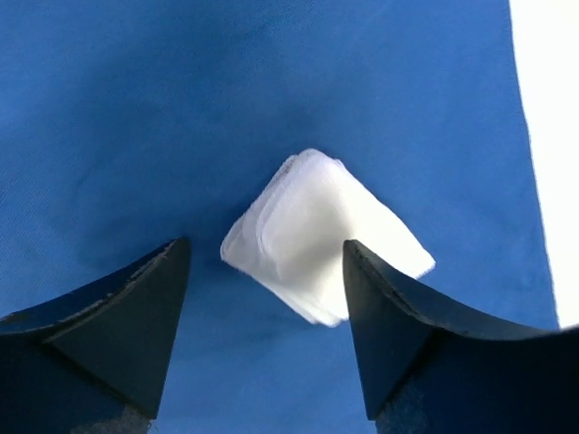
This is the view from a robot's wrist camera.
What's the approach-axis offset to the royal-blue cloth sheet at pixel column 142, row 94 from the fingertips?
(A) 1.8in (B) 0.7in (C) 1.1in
C
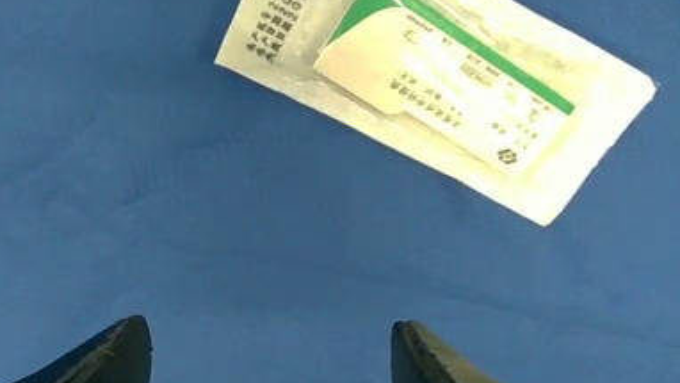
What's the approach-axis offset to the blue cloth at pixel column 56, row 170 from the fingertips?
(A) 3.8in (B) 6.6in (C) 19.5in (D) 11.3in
A
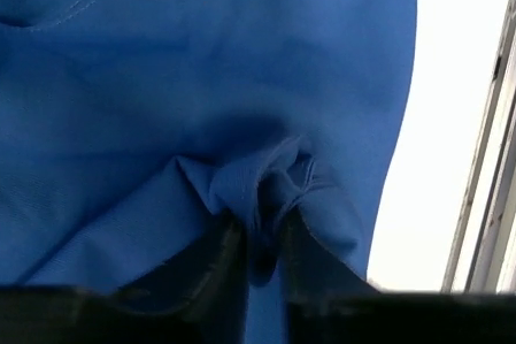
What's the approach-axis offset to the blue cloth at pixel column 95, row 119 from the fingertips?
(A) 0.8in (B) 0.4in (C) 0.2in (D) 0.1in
A
